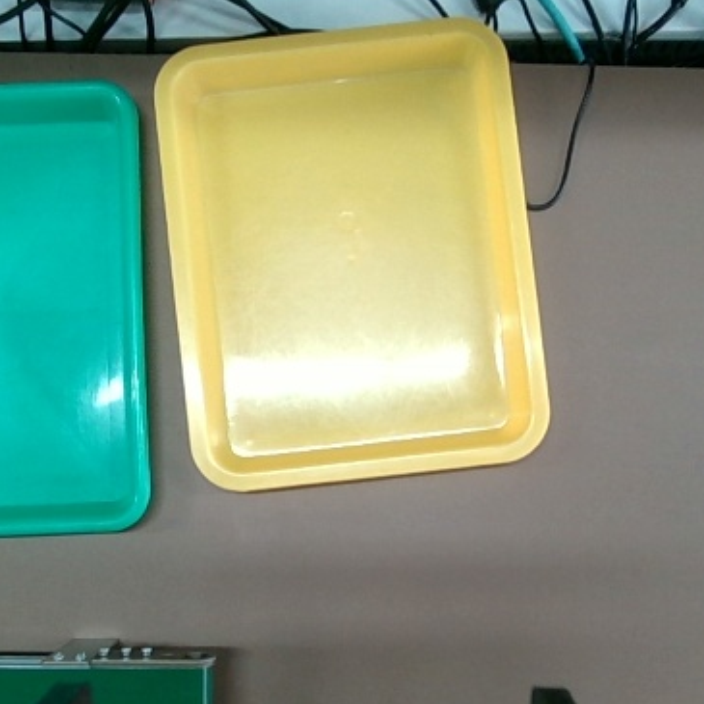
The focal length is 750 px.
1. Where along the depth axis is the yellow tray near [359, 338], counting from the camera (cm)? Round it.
Approximately 57 cm
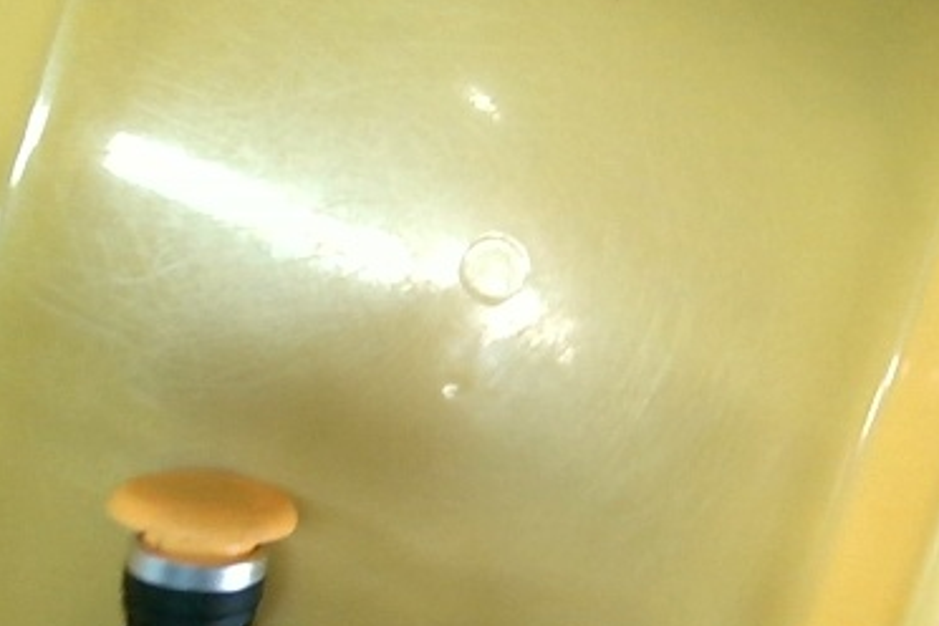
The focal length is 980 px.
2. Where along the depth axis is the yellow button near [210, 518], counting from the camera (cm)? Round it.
Approximately 21 cm
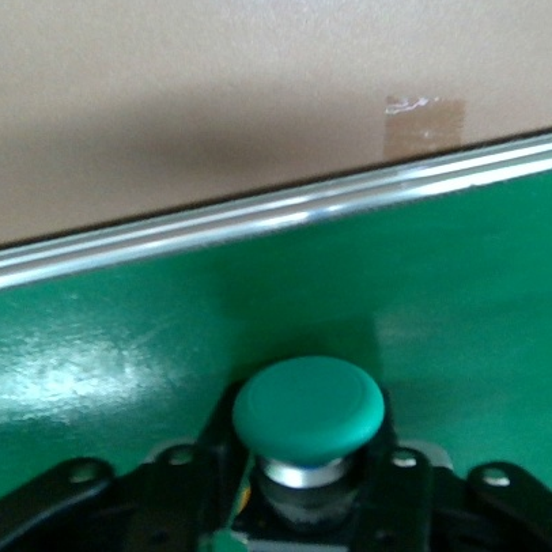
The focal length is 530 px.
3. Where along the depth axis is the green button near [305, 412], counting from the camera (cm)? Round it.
Approximately 13 cm
